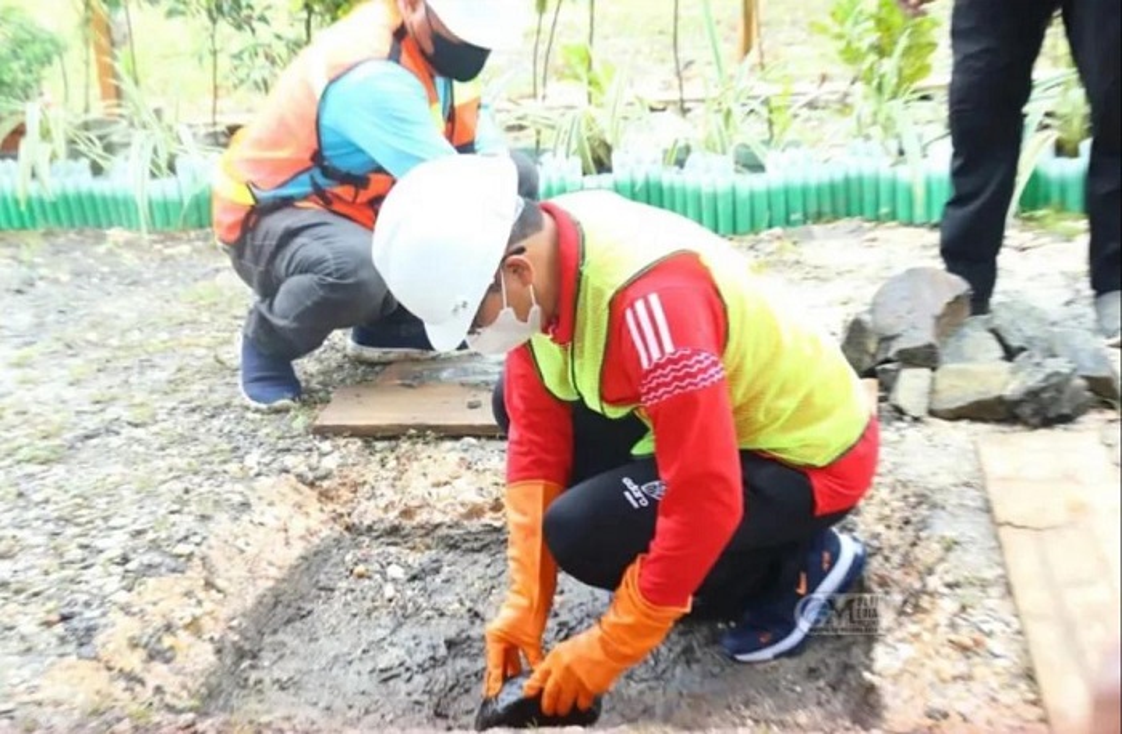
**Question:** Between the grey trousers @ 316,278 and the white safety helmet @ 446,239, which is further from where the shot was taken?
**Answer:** It would be the grey trousers.

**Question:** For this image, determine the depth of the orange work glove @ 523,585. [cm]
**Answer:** Maybe 327.6 centimetres.

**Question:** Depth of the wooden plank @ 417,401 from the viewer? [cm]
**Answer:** 421.4 centimetres from the camera.

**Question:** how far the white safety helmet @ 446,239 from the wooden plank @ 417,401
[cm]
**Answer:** The distance is about 140.3 centimetres.

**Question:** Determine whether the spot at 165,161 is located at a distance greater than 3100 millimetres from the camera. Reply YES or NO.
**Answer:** YES.

